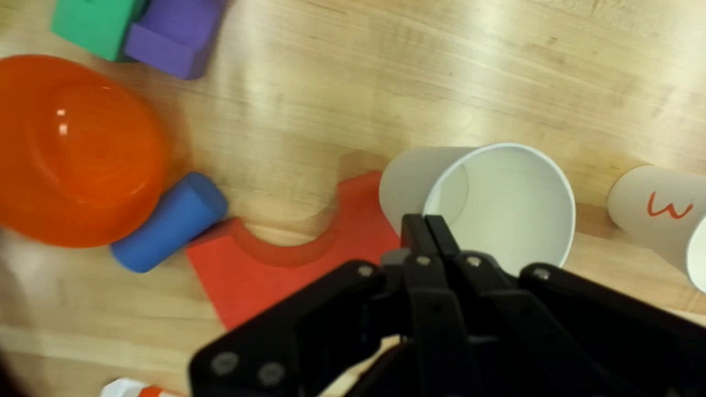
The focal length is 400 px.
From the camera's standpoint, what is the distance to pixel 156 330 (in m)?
0.342

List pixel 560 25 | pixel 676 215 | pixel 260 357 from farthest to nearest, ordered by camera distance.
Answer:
pixel 560 25 → pixel 676 215 → pixel 260 357

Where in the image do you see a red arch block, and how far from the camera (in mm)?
[265, 275], 293 mm

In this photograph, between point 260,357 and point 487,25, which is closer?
point 260,357

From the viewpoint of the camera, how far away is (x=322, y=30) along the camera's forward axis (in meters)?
0.272

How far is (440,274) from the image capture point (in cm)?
11.9

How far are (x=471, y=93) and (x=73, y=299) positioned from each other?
0.350m

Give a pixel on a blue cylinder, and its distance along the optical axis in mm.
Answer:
(168, 223), 271 mm

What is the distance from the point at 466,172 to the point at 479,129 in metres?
0.072

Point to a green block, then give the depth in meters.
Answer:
(96, 25), 0.228 meters

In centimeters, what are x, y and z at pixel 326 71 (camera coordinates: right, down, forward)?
(-1.9, -8.8, 28.2)

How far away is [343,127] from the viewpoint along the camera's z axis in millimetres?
297

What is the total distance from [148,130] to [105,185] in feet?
0.174

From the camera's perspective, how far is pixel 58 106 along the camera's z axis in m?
0.271

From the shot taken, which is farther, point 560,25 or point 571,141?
point 571,141

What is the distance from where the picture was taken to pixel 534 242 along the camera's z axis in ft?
0.692

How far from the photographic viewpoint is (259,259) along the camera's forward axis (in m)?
0.292

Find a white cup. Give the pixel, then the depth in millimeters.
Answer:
(513, 193), 223 millimeters

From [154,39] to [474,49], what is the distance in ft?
0.676

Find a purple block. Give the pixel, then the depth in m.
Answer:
[171,38], 0.240 m

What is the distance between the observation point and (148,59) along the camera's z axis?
0.236 metres

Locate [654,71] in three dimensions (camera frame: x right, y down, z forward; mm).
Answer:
(225, -95, 302)

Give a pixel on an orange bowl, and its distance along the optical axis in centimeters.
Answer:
(83,154), 28.3 centimeters
